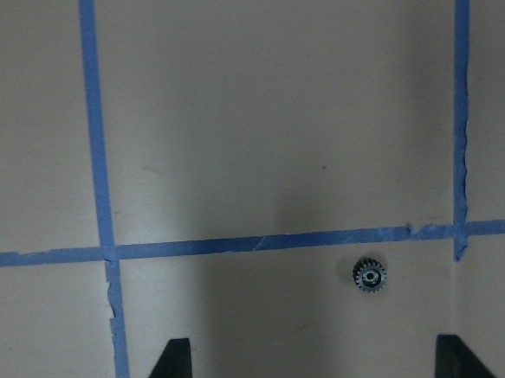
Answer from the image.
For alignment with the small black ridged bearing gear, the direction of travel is right.
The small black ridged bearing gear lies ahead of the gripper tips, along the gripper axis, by 0.099 m.
